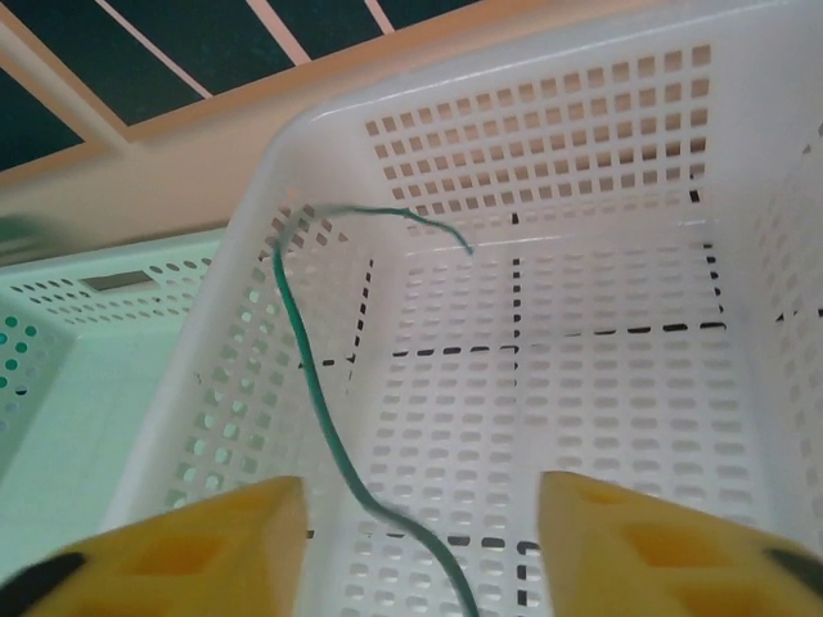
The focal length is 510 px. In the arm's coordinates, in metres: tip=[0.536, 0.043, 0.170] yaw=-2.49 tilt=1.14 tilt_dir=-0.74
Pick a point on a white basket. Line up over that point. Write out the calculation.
White basket: pixel (626, 163)
Going straight down, the gripper lands at: (555, 601)
Gap right in the image ≈ 0.076 m
Gap up in the image ≈ 0.186 m
Image right, in the arm's axes = (cos(yaw), sin(yaw)) = (cos(-2.49), sin(-2.49)) = (-0.795, -0.606)
Image up, in the arm's axes = (-sin(yaw), cos(yaw)) = (0.606, -0.795)
Move = gap right * image right + gap up * image up = 0.076 * (-0.795, -0.606) + 0.186 * (0.606, -0.795) = (0.052, -0.194) m
Target = tip + move = (0.536, 0.043) + (0.052, -0.194) = (0.588, -0.151) m
Distance to move = sqrt(0.052^2 + (-0.194)^2) = 0.201 m
Already lined up (within 0.02 m)? 0.201 >= 0.02, so no
